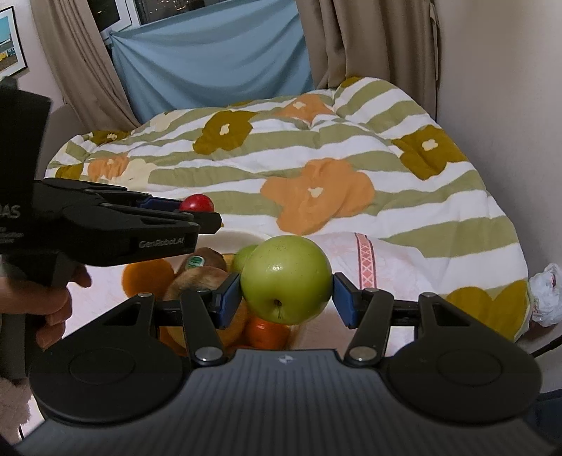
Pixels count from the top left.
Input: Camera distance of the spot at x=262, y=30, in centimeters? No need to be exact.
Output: 110 centimeters
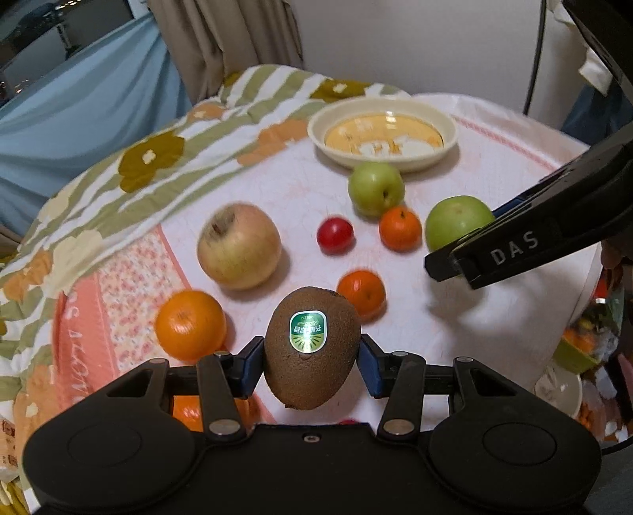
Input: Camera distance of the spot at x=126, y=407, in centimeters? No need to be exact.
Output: 6 centimeters
